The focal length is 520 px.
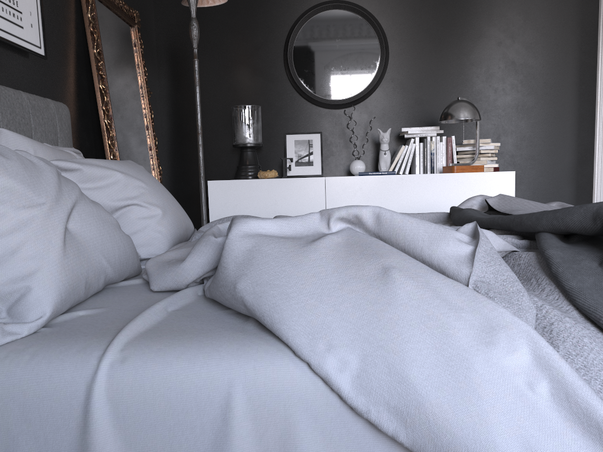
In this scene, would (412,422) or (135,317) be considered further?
(135,317)

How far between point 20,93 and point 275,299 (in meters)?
1.79

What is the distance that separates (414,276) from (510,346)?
23 cm

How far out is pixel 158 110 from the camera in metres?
4.67

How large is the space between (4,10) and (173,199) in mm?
1119

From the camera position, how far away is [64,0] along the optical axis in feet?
9.63

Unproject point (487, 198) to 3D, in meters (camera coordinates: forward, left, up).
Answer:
(2.45, -0.87, 0.18)

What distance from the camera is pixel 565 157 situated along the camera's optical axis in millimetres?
4660

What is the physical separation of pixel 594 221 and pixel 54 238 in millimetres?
1226

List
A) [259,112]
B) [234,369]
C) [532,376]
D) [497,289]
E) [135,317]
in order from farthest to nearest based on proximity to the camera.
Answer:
[259,112] > [135,317] > [497,289] > [234,369] > [532,376]

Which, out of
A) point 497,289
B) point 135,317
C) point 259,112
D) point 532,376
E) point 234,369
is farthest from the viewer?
point 259,112

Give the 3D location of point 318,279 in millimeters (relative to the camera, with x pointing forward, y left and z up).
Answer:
(1064, -34, -87)

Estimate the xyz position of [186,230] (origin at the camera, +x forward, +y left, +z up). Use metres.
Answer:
(2.22, 0.49, 0.03)

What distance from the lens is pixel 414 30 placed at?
4568 millimetres

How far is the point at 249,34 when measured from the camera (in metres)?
4.61

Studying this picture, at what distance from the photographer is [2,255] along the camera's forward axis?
114 cm

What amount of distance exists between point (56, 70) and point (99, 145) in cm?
62

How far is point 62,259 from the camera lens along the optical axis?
47.3 inches

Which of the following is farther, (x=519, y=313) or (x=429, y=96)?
(x=429, y=96)

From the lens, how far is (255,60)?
15.2 feet

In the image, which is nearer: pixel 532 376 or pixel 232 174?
pixel 532 376

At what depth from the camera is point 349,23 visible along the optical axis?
455 cm

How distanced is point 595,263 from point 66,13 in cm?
300
